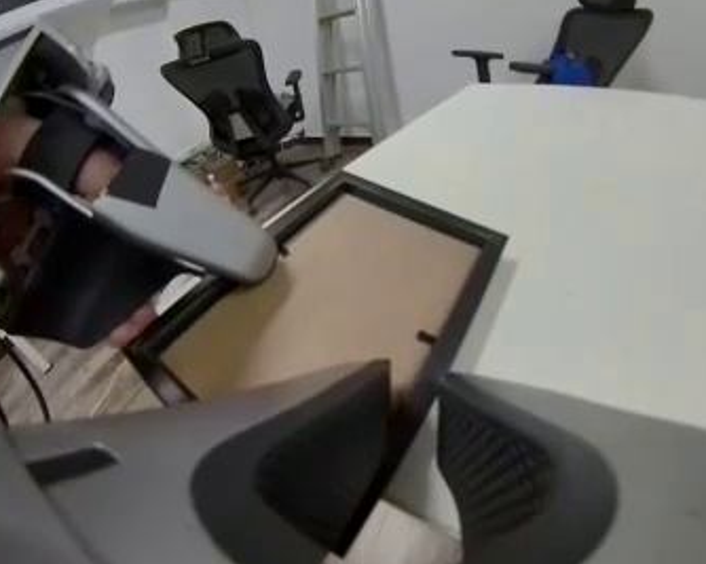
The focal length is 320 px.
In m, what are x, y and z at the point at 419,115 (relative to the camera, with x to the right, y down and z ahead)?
(0.461, -1.204, 2.054)

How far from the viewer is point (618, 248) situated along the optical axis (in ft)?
0.534

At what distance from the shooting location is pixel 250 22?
2.118m

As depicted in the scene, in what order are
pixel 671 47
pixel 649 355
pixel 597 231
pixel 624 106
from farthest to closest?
pixel 671 47, pixel 624 106, pixel 597 231, pixel 649 355

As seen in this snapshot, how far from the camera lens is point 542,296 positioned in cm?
16.0

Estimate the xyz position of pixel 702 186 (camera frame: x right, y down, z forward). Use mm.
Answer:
(299, -64, 166)

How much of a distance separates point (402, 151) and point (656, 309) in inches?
11.17

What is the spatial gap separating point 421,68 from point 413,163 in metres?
2.027

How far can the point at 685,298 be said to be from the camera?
12.4 cm

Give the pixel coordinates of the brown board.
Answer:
[330, 296]

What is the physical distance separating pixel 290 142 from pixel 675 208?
2956 mm

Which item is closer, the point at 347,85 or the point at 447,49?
the point at 447,49

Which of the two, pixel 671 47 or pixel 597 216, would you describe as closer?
pixel 597 216

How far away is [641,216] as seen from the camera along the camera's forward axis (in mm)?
172

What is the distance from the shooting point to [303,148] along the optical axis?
263.1 centimetres

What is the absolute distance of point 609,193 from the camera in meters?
0.197

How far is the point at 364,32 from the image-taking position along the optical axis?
157.4 cm

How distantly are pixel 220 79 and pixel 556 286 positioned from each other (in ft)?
5.665
